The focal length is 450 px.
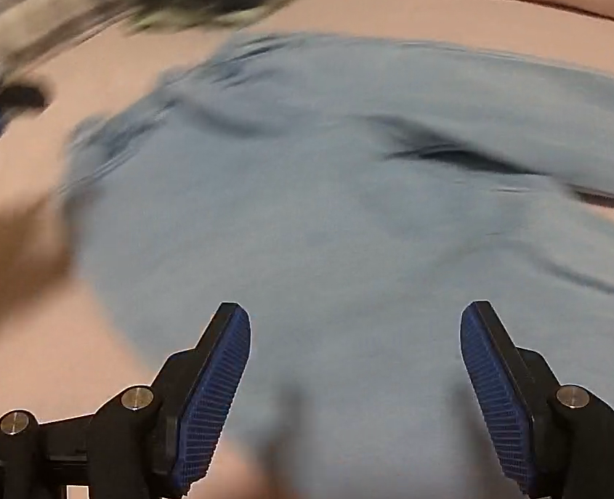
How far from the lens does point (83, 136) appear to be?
349mm

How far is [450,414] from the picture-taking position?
0.526 ft

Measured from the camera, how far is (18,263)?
0.267 meters

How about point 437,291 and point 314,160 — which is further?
point 314,160

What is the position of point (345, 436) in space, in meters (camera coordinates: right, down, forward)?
(0.013, 0.072, 0.164)

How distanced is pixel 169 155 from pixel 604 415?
11.77 inches

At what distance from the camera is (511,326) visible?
0.585 feet

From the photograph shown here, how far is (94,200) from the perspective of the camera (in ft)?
0.946

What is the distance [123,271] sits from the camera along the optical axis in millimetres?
242

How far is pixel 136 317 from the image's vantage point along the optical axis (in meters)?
0.220

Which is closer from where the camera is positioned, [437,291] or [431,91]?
[437,291]

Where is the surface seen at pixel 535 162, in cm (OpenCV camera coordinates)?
(13.2, -4.9, 23.4)

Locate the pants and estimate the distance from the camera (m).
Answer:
[399, 205], 0.235 m

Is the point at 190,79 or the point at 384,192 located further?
the point at 190,79

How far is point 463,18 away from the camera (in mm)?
407

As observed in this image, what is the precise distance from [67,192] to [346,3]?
1.283ft

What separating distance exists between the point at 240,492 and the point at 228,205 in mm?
160
